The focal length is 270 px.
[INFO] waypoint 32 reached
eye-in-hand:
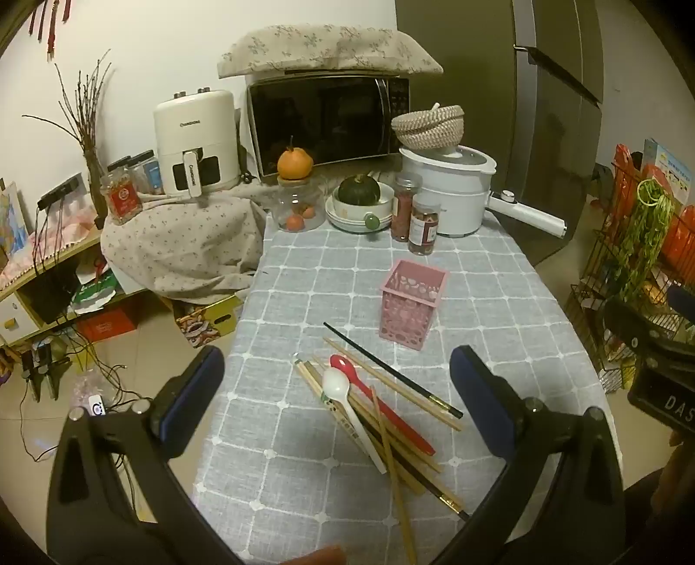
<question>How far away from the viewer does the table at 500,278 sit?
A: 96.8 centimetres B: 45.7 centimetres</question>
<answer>B: 45.7 centimetres</answer>
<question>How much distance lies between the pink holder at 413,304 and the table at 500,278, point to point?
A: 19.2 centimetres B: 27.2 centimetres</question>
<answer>B: 27.2 centimetres</answer>
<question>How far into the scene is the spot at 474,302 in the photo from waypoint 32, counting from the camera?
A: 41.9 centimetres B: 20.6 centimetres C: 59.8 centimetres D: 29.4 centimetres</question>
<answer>A: 41.9 centimetres</answer>
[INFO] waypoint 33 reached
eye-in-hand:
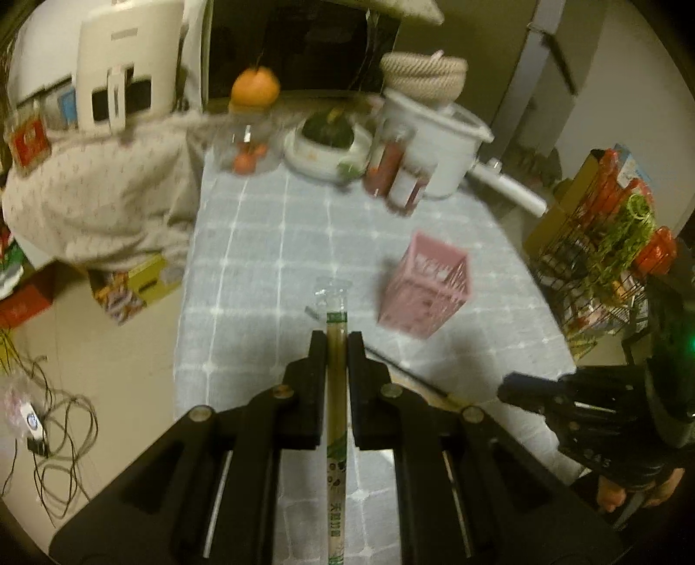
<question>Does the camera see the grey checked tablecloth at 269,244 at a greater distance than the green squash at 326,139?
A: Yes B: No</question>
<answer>B: No</answer>
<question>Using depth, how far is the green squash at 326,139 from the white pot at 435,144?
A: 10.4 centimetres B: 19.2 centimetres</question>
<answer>B: 19.2 centimetres</answer>
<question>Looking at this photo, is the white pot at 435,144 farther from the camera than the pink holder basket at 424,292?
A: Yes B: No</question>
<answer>A: Yes</answer>
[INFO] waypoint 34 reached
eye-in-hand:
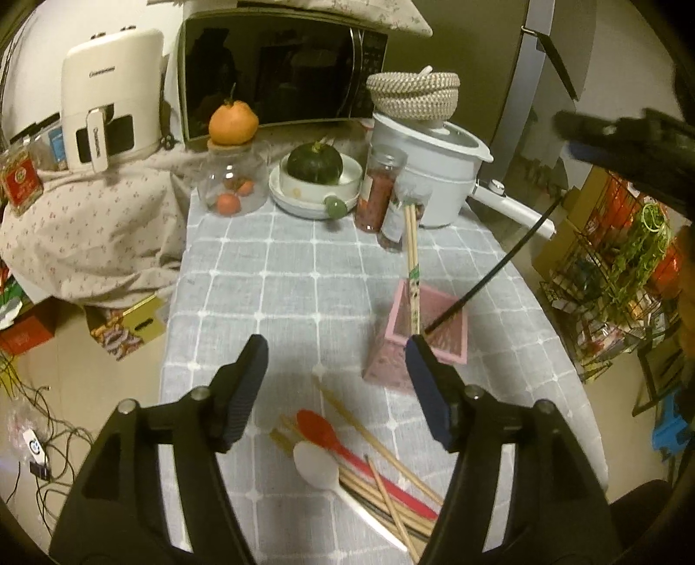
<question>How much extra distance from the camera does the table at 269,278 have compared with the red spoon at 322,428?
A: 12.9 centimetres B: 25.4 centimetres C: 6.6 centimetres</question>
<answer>A: 12.9 centimetres</answer>
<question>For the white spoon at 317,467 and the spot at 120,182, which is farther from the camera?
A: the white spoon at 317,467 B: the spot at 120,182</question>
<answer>B: the spot at 120,182</answer>
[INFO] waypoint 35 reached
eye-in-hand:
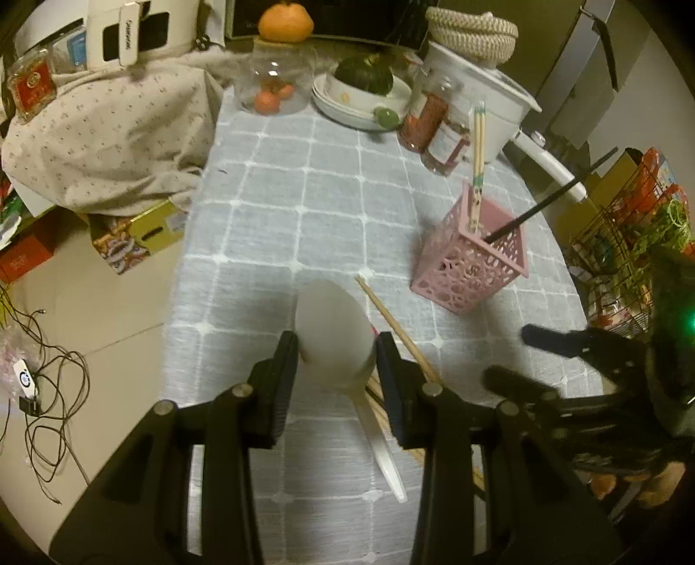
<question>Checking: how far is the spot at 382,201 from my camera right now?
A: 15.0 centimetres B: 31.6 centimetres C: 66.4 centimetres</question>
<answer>B: 31.6 centimetres</answer>
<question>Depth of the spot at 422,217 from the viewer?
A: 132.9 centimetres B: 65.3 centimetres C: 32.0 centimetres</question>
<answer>C: 32.0 centimetres</answer>
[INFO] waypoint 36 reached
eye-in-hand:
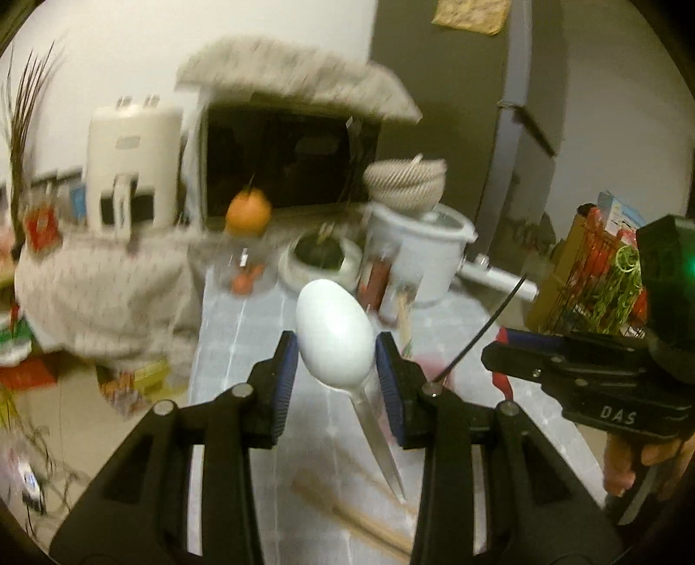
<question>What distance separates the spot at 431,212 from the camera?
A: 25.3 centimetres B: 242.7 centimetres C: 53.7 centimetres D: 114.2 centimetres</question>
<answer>C: 53.7 centimetres</answer>
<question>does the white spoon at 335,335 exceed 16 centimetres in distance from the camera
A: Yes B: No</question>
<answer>B: No</answer>
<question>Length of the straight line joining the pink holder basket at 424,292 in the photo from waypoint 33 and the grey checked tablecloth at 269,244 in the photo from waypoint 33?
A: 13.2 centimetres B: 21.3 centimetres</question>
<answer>B: 21.3 centimetres</answer>
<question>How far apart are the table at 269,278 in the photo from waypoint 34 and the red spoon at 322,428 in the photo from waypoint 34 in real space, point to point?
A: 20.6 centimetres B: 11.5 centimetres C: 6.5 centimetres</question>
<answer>A: 20.6 centimetres</answer>
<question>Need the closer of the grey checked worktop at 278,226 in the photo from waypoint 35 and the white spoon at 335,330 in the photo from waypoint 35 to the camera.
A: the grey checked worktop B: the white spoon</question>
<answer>B: the white spoon</answer>
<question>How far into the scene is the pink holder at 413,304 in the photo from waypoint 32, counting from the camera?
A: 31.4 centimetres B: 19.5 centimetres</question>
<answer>A: 31.4 centimetres</answer>
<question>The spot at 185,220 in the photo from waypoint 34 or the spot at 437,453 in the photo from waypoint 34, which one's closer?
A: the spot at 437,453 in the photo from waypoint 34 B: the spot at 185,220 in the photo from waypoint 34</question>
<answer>A: the spot at 437,453 in the photo from waypoint 34</answer>
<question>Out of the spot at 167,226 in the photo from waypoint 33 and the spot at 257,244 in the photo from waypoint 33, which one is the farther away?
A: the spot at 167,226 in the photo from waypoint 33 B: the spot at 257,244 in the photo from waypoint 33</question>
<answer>A: the spot at 167,226 in the photo from waypoint 33</answer>
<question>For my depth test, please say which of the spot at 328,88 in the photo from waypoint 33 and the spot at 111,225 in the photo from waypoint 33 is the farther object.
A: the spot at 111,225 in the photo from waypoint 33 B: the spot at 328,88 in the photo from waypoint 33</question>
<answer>B: the spot at 328,88 in the photo from waypoint 33</answer>
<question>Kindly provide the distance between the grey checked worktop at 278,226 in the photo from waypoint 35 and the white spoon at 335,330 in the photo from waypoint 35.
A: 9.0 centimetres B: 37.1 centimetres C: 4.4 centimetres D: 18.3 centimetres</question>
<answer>D: 18.3 centimetres</answer>
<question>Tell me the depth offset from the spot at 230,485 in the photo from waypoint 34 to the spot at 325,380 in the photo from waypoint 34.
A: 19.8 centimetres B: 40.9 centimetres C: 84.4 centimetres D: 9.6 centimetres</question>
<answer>D: 9.6 centimetres</answer>
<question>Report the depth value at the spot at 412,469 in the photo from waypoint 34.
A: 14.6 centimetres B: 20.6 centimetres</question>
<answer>B: 20.6 centimetres</answer>
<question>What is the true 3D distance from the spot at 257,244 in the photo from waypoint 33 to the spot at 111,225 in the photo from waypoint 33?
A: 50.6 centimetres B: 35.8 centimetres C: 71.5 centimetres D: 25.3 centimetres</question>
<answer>B: 35.8 centimetres</answer>
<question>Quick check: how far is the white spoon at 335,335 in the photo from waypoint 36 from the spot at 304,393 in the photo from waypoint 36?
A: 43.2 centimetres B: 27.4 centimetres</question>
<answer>B: 27.4 centimetres</answer>
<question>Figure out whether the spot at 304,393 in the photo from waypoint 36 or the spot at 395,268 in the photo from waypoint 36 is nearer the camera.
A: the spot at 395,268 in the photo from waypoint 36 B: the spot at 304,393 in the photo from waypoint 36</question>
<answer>B: the spot at 304,393 in the photo from waypoint 36</answer>
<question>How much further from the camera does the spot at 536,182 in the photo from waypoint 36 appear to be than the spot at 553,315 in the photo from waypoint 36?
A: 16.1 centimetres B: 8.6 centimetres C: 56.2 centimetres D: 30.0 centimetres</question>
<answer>A: 16.1 centimetres</answer>
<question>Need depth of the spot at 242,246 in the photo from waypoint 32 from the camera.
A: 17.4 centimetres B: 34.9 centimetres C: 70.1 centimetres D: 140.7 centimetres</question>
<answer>C: 70.1 centimetres</answer>
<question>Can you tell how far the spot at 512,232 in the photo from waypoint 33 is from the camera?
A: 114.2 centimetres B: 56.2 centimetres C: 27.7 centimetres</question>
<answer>A: 114.2 centimetres</answer>
